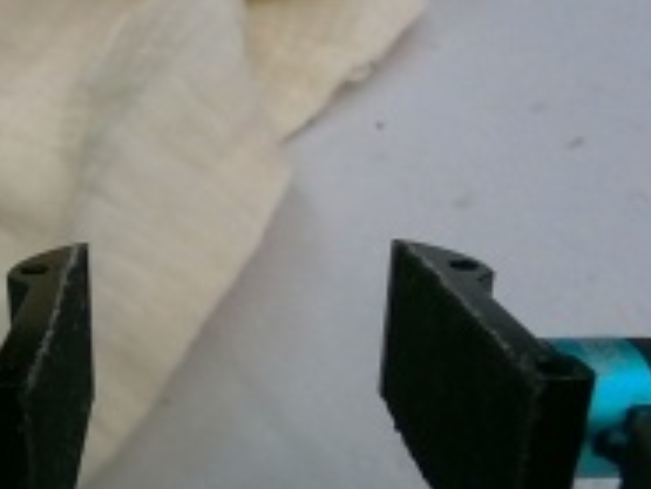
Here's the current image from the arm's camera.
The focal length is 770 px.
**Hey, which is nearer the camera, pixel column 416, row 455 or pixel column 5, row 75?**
Pixel column 416, row 455

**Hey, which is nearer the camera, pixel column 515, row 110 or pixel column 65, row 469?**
Pixel column 65, row 469

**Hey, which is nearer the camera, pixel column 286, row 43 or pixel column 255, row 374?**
Pixel column 255, row 374

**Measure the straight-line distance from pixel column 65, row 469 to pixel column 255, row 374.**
7.2 cm

